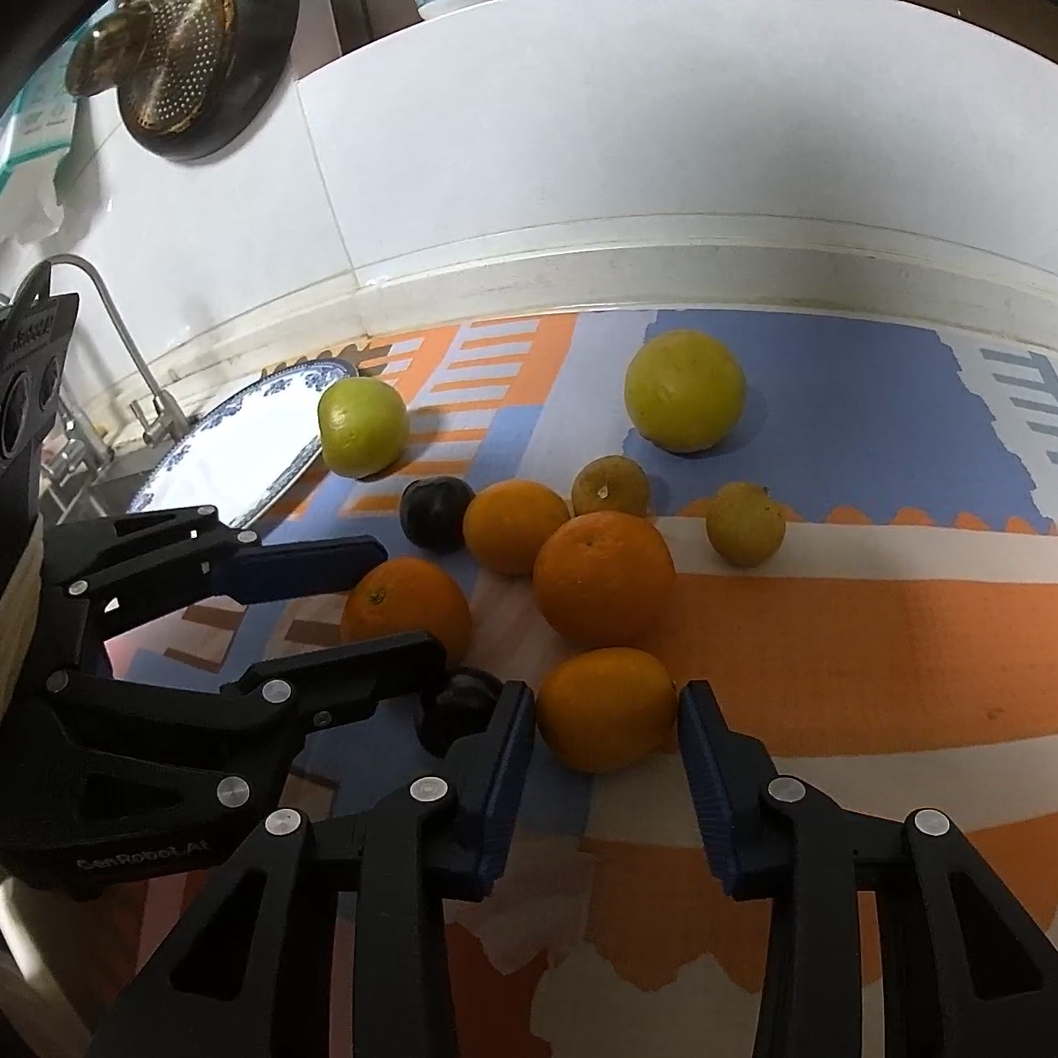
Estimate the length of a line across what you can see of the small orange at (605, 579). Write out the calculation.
Actual span: about 3.9 cm
Endpoints: (533, 579), (673, 579)
Apparent span = 673 - 533 = 140 px
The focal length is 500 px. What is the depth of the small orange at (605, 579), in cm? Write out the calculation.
Distance = focal length * actual span / apparent span = 500 * 3.9 / 140 = 13.9 cm
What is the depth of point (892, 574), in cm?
15.3
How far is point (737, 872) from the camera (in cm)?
6.5
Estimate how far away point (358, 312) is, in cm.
33.9
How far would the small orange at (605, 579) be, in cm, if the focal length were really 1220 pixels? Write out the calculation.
Distance = focal length * actual span / apparent span = 1220 * 3.9 / 140 = 34.0 cm
